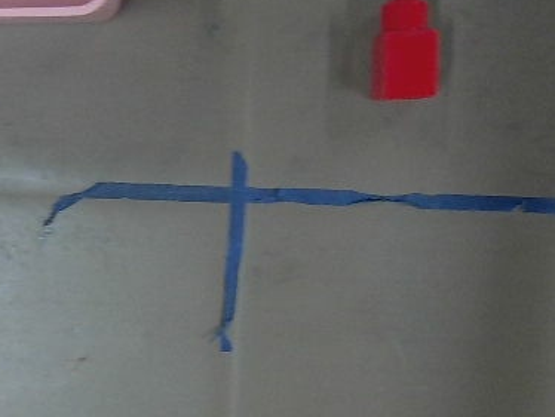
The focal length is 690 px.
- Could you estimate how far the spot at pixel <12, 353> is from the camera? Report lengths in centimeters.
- Around 42 cm
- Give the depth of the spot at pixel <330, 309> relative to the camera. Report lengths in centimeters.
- Around 44 cm
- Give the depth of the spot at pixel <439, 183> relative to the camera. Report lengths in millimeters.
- Around 431 mm
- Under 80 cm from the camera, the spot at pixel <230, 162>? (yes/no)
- Yes
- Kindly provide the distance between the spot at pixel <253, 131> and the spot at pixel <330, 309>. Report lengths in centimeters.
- Around 12 cm
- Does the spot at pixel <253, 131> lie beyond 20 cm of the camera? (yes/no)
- Yes
